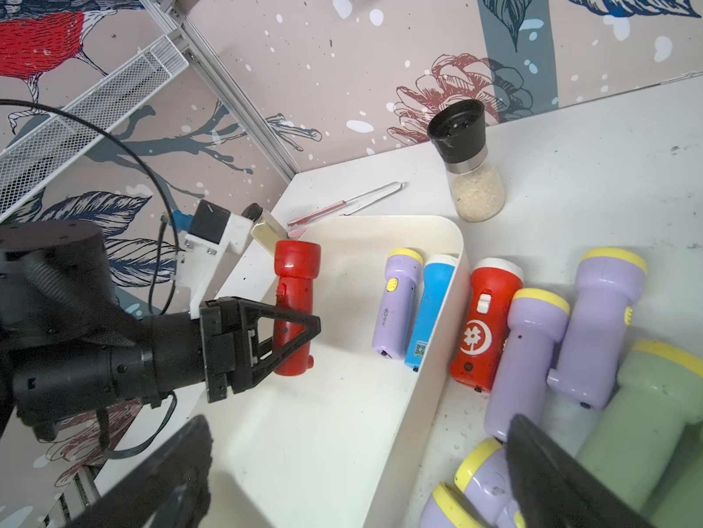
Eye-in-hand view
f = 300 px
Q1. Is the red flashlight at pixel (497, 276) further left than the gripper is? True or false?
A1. false

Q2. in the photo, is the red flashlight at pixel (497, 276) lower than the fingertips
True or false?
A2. False.

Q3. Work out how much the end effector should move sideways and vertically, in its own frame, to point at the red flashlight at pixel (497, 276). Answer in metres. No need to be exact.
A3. Shift 0.13 metres right and 0.05 metres down.

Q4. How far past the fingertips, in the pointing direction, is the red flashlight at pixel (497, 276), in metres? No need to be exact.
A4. About 0.19 metres, forward only.

